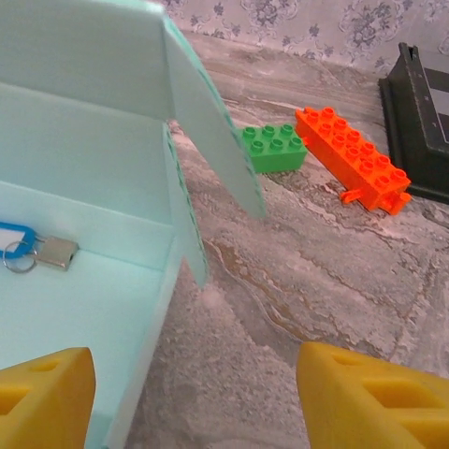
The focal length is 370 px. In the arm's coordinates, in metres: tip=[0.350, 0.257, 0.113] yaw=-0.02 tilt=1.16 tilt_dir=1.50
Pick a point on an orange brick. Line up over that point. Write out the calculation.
Orange brick: at (352, 159)
Going straight down, the gripper lands at: (176, 439)
Offset right in the picture ≈ 0.128 m
Offset up in the picture ≈ 0.181 m
Picture right, in the arm's axes = (cos(yaw), sin(yaw)) = (cos(-0.02), sin(-0.02)) = (1.000, -0.020)
Picture up, in the arm's axes = (-sin(yaw), cos(yaw)) = (0.020, 1.000)
Move = offset right × picture right + offset up × picture up = 0.128 × (1.000, -0.020) + 0.181 × (0.020, 1.000) = (0.132, 0.178) m
New position = tip + move = (0.350, 0.257) + (0.132, 0.178) = (0.482, 0.435) m
Distance to move = √(0.132² + 0.178²) = 0.222 m
Lined up already (within 0.02 m)? 0.222 ≥ 0.02, so no
